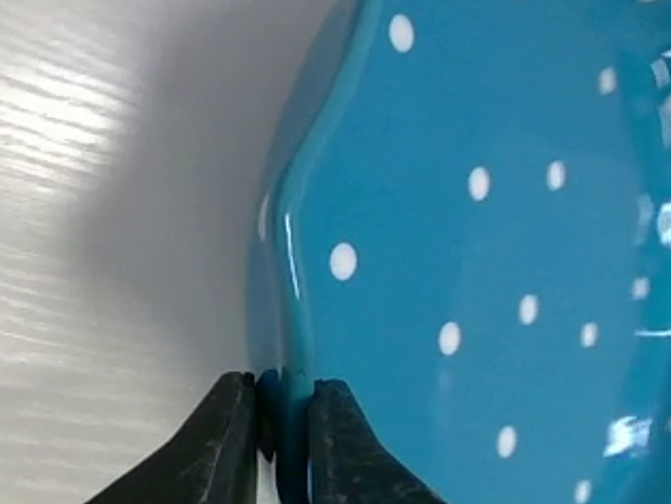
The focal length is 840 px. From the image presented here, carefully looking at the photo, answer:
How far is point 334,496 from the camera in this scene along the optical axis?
88 mm

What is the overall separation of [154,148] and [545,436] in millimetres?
124

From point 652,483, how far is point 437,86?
14.3 centimetres

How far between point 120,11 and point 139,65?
0.012 metres

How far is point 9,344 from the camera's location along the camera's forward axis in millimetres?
180

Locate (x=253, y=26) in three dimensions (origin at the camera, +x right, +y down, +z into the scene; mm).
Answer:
(-20, -56, 210)

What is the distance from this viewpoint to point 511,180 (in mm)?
204

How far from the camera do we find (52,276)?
185 millimetres

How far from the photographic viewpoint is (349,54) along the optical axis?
0.148m

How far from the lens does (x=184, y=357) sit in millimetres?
200

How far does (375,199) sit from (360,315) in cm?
2.3

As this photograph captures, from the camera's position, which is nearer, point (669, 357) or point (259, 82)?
point (259, 82)

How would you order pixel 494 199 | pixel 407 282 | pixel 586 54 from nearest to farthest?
1. pixel 407 282
2. pixel 494 199
3. pixel 586 54

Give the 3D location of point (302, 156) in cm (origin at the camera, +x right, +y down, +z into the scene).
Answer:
(-0.6, -1.6, 14.0)

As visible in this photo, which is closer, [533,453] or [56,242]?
[56,242]

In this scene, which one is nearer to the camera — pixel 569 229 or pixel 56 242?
pixel 56 242

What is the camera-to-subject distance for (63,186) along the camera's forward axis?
7.31 inches

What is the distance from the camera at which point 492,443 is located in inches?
7.99

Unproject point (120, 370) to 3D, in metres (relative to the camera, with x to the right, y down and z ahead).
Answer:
(-0.050, 0.028, 0.193)

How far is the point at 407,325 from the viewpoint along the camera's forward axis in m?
0.178

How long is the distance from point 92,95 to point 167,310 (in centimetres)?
5.2

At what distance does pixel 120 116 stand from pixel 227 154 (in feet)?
0.090

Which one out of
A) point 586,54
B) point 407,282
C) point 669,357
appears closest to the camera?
point 407,282
